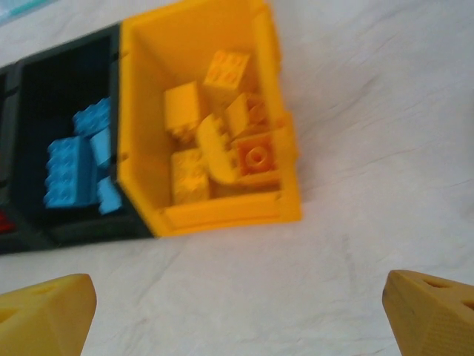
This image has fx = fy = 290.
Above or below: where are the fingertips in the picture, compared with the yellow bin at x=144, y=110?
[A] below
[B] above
A
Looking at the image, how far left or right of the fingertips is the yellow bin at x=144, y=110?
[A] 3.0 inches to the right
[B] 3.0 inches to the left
B
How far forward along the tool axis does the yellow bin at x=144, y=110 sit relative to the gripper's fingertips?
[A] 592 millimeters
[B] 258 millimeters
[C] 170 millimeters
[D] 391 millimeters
C
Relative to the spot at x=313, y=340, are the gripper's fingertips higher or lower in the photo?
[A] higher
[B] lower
A
